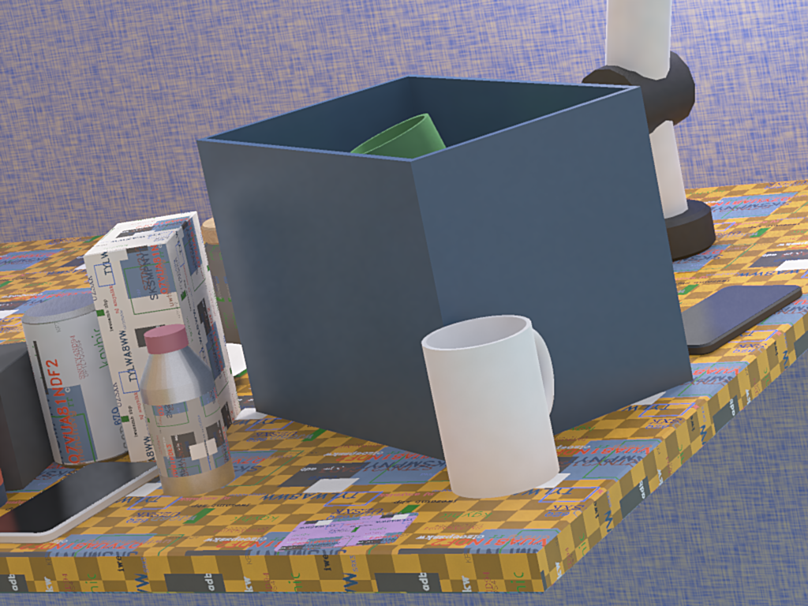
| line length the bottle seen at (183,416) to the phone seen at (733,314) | 0.4 metres |
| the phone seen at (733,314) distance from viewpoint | 2.1 metres |
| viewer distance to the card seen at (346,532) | 1.8 metres |
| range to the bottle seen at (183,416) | 2.0 metres |
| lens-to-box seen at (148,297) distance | 2.1 metres |
